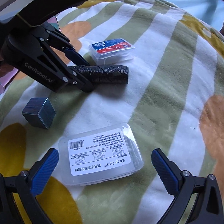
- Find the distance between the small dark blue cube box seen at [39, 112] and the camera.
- 126 mm
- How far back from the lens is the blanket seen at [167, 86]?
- 170 mm
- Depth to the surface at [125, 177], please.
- 121 mm
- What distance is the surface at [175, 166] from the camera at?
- 73 mm
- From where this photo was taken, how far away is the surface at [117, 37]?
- 228 mm
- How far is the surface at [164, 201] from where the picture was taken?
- 97 mm
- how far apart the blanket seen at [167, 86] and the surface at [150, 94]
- 38 mm
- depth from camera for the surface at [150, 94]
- 165 mm
